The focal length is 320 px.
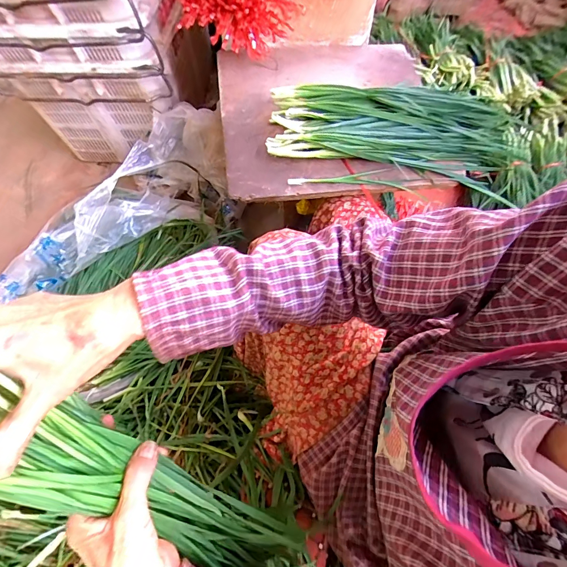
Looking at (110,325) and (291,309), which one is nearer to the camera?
(110,325)

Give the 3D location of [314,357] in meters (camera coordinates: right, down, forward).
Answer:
(0.041, 0.098, 0.429)

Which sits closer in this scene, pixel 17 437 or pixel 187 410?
pixel 17 437

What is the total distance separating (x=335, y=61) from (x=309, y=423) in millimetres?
890

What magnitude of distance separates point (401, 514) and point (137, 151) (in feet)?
3.122

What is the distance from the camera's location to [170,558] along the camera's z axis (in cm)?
26.5

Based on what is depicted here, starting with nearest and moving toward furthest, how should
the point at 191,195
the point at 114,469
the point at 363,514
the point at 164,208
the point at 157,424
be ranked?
the point at 114,469 < the point at 363,514 < the point at 157,424 < the point at 164,208 < the point at 191,195

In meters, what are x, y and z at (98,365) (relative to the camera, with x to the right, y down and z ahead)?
(-0.133, 0.059, 0.232)

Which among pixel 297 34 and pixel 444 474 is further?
pixel 297 34

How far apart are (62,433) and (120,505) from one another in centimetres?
7.2

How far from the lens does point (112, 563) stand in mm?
237

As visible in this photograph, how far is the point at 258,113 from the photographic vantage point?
2.185 ft

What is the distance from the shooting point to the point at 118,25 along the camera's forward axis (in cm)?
77.5

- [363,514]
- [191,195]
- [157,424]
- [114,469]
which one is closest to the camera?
[114,469]

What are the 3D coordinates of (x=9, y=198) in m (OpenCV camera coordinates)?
(-0.947, -0.293, 1.113)

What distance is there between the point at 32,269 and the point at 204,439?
0.597 m

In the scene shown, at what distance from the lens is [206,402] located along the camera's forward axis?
26.45 inches

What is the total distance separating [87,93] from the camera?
0.949m

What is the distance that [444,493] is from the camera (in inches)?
7.81

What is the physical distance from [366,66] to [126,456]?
97.6 cm

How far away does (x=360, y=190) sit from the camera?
23.34 inches

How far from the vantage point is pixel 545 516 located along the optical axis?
184 mm

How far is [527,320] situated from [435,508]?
0.464 ft
